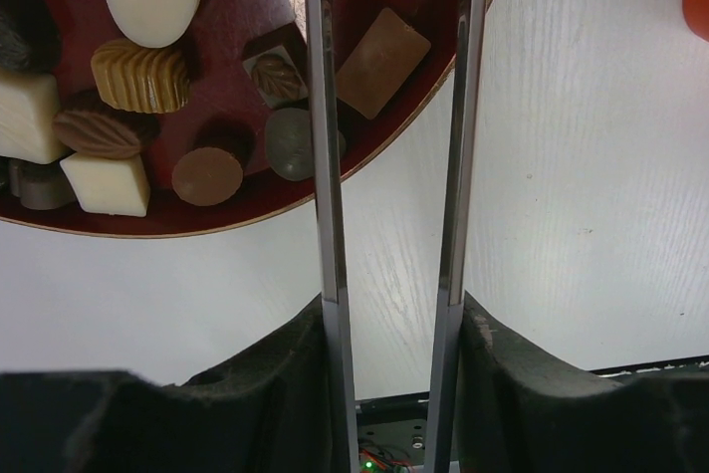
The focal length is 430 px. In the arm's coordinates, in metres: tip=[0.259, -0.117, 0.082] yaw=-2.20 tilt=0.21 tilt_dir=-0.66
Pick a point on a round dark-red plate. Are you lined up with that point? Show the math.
Round dark-red plate: at (236, 17)
Going straight down, the gripper lands at: (394, 177)
Gap right in the picture ≈ -0.057 m
Gap up in the picture ≈ 0.073 m
Picture right, in the arm's axes = (cos(yaw), sin(yaw)) = (cos(-2.20), sin(-2.20)) = (-0.589, -0.808)
Picture up, in the arm's axes = (-sin(yaw), cos(yaw)) = (0.808, -0.589)
Move = gap right × picture right + gap up × picture up = -0.057 × (-0.589, -0.808) + 0.073 × (0.808, -0.589) = (0.093, 0.003) m
New position = tip + move = (0.259, -0.117) + (0.093, 0.003) = (0.352, -0.114) m
Length of the move = √(0.093² + 0.003²) = 0.093 m
Lined up (within 0.02 m)? 0.093 ≥ 0.02, so no
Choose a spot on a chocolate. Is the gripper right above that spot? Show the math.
Chocolate: at (110, 133)
Going straight down, the gripper lands at: (394, 177)
Gap right in the picture ≈ -0.111 m
Gap up in the picture ≈ 0.035 m
Picture right, in the arm's axes = (cos(yaw), sin(yaw)) = (cos(-2.20), sin(-2.20)) = (-0.589, -0.808)
Picture up, in the arm's axes = (-sin(yaw), cos(yaw)) = (0.808, -0.589)
Move = gap right × picture right + gap up × picture up = -0.111 × (-0.589, -0.808) + 0.035 × (0.808, -0.589) = (0.094, 0.069) m
New position = tip + move = (0.259, -0.117) + (0.094, 0.069) = (0.353, -0.048) m
Length of the move = √(0.094² + 0.069²) = 0.117 m
Lined up (within 0.02 m)? 0.117 ≥ 0.02, so no
